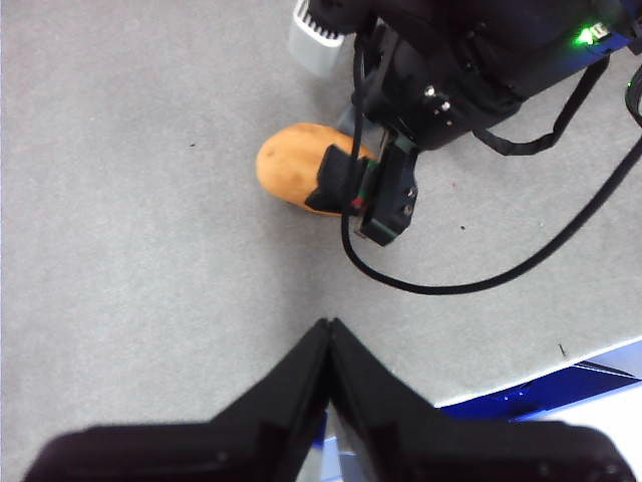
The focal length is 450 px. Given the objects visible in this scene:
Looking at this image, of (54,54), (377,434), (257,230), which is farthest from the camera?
(54,54)

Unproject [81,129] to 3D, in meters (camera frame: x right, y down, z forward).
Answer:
(-0.216, -0.098, 0.400)

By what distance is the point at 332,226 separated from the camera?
356 millimetres

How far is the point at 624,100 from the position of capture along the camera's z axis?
1.206ft

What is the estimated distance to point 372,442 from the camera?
0.227 ft

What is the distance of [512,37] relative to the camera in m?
0.185

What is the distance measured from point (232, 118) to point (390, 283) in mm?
195

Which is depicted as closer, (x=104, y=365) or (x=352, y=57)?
(x=104, y=365)

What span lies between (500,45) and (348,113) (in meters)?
0.188

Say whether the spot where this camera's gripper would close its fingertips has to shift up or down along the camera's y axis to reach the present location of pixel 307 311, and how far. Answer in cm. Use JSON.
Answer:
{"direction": "down", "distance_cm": 2.3}

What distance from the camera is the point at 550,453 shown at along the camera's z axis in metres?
0.052

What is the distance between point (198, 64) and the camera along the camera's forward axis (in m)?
0.410

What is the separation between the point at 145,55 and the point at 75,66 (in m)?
0.066

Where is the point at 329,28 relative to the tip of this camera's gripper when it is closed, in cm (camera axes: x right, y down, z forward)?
(-0.1, -13.4, 10.1)

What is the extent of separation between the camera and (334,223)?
0.357 meters

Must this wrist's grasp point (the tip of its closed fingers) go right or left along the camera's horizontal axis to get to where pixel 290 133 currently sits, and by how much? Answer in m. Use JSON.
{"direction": "left", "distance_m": 0.028}

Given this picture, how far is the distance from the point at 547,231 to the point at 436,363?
12.9 cm

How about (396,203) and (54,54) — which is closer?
(396,203)

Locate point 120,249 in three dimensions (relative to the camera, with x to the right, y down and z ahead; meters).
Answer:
(-0.166, 0.006, 0.365)

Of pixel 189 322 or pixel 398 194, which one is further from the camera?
pixel 189 322

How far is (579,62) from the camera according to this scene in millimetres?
189

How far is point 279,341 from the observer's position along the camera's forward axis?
0.334m

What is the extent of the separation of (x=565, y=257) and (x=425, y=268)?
10.1cm

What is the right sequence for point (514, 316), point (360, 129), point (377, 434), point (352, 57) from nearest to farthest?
point (377, 434) < point (360, 129) < point (514, 316) < point (352, 57)

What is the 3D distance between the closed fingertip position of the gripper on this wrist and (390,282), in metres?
0.218

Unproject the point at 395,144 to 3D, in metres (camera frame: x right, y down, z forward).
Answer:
(0.040, -0.058, 0.270)

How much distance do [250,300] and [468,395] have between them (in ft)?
0.558
